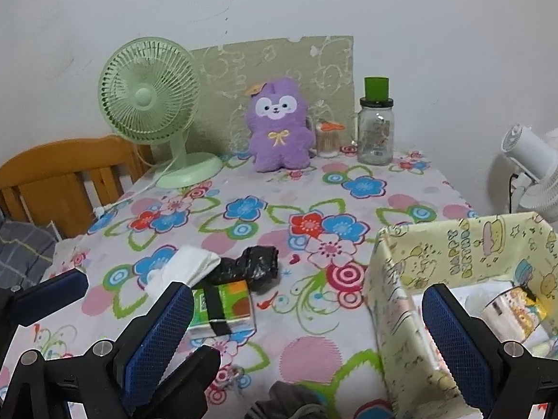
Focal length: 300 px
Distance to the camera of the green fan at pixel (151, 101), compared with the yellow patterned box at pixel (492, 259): farther.
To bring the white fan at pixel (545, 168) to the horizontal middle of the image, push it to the left.
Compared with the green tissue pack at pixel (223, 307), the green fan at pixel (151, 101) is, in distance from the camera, farther.
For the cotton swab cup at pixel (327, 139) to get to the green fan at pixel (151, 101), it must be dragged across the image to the left.
